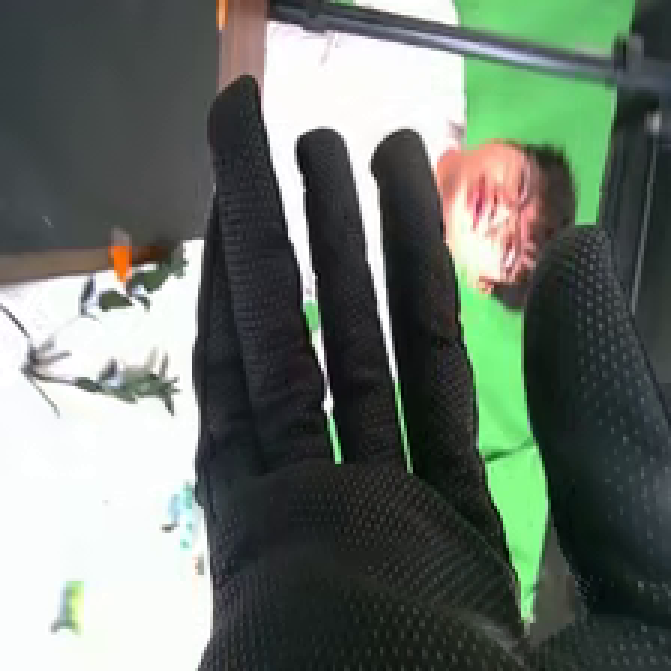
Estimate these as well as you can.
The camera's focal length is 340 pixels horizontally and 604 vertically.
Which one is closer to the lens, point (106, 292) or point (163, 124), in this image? point (106, 292)
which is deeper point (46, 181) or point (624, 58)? point (624, 58)
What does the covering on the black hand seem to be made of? It looks like stretchy fabric with small raised grip dots.
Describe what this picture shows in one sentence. A black gripper hand with dotted, textured fingers reaches over a white surface with leafy stems and a few small colourful items, while a person wearing glasses appears sideways in front of a green backdrop.
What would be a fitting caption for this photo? A dotted black hand reaches out in front of a green backdrop.
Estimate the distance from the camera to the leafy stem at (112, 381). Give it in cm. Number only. 20.1
